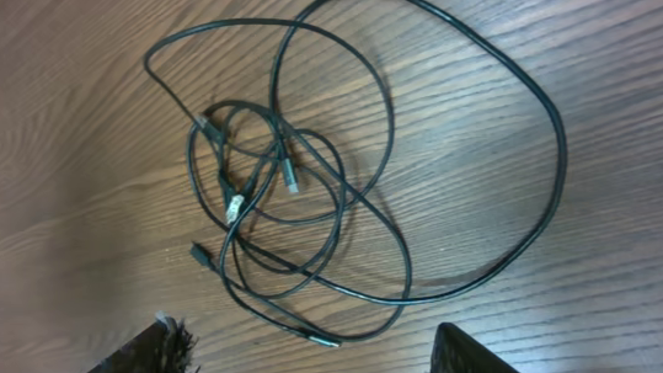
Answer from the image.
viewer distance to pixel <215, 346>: 42.3cm.
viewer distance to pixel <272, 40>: 32.4cm.
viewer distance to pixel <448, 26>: 27.2cm.
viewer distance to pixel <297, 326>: 37.3cm.
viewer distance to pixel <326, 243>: 33.8cm.
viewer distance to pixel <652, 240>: 25.0cm.
